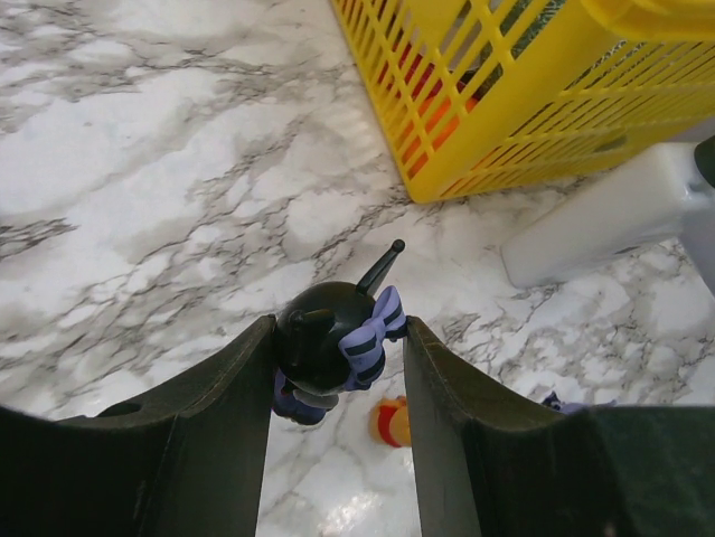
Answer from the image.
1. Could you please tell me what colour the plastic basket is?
The basket is yellow.
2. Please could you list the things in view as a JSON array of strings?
["black gripper fingers", "toy with a black head and purple bow", "yellow plastic basket", "white container", "small orange object", "small purple and black object", "marble-patterned surface"]
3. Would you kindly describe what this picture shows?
A black gripper is around a small toy with a glossy black head and a striped purple bow, above a marble-patterned surface with a yellow basket, a white container and other small items nearby.
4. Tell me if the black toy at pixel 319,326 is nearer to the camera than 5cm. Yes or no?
no
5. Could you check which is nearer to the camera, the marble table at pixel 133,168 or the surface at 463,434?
the surface at 463,434
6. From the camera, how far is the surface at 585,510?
3.5cm
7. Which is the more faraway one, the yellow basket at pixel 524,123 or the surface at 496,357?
the surface at 496,357
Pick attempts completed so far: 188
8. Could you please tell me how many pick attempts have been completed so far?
So far, 188 pick attempts have been completed.
